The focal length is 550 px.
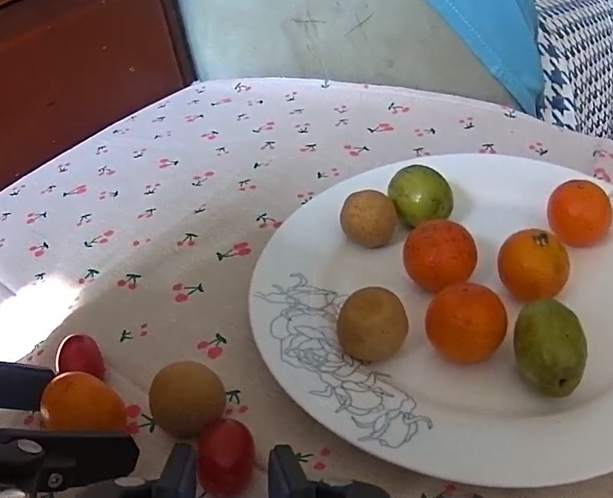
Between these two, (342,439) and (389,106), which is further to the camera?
(389,106)

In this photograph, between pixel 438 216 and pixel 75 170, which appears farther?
pixel 75 170

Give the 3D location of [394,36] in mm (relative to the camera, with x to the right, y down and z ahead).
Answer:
(69, -158, 387)

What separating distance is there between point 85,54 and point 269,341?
352 millimetres

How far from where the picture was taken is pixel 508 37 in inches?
13.47

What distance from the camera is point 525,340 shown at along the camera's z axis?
176mm

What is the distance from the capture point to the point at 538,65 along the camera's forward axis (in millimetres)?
358

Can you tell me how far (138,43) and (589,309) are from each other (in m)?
0.434

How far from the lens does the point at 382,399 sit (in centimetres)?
18.1

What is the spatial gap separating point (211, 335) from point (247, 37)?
33.3 cm

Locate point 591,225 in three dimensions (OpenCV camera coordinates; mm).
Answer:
(132, -15, 232)

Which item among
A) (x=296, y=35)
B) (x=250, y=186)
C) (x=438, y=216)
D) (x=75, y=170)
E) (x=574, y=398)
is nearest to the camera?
(x=574, y=398)

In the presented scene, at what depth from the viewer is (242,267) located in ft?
0.892

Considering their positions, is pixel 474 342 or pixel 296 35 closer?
pixel 474 342

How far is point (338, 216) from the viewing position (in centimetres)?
27.8

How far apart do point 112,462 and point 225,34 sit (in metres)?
0.427

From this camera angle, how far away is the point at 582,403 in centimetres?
17.1

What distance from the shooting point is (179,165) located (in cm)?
37.5

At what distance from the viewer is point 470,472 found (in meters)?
0.150

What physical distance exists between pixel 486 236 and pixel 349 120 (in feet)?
0.558

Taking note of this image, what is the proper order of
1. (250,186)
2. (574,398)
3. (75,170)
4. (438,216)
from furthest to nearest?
(75,170)
(250,186)
(438,216)
(574,398)

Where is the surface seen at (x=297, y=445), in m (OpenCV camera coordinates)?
(-0.002, 0.067, 0.182)

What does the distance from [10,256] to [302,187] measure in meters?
0.186
